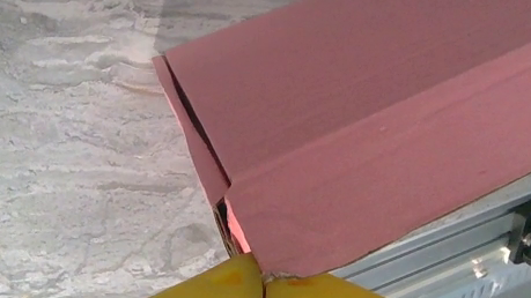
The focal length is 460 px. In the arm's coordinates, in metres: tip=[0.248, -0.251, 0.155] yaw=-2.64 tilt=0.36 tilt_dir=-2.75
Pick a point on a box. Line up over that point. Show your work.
Box: at (400, 124)
Going straight down, the gripper lands at: (244, 244)
Gap right in the picture ≈ 0.044 m
Gap up in the picture ≈ 0.018 m
Picture right, in the arm's axes = (cos(yaw), sin(yaw)) = (cos(-2.64), sin(-2.64)) = (-0.877, -0.481)
Picture up, in the arm's axes = (-sin(yaw), cos(yaw)) = (0.481, -0.877)
Move = gap right × picture right + gap up × picture up = 0.044 × (-0.877, -0.481) + 0.018 × (0.481, -0.877) = (-0.030, -0.037) m
New position = tip + move = (0.248, -0.251) + (-0.030, -0.037) = (0.218, -0.288) m
Distance to move = √((-0.030)² + (-0.037)²) = 0.048 m
Lined up already (within 0.02 m)? 0.048 ≥ 0.02, so no
